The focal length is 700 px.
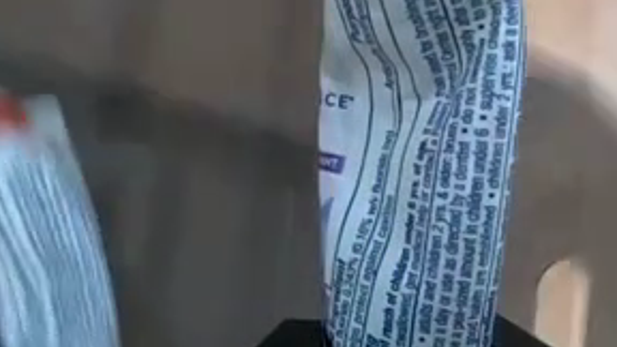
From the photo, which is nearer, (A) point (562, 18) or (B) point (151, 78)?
(B) point (151, 78)

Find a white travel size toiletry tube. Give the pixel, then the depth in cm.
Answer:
(416, 142), 8.4 cm

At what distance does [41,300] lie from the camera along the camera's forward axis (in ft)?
0.540

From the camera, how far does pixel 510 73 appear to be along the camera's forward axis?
3.22 inches

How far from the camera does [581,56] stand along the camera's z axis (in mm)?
297

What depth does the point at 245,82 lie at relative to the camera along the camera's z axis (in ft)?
0.742

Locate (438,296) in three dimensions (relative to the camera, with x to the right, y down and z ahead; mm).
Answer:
(16, 15, 84)

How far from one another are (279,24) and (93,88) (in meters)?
0.066

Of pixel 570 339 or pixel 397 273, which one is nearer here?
pixel 397 273

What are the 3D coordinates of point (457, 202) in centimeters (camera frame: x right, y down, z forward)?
(1.8, 0.4, 8.3)

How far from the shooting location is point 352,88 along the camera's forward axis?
0.288 feet

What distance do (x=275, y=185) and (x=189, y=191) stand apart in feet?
0.093

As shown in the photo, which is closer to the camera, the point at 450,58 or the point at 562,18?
the point at 450,58

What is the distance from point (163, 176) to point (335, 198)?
0.128m

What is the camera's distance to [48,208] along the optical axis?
170mm

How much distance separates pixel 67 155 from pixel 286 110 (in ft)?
0.251

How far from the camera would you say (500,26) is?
80 mm

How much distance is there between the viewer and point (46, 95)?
0.653 feet
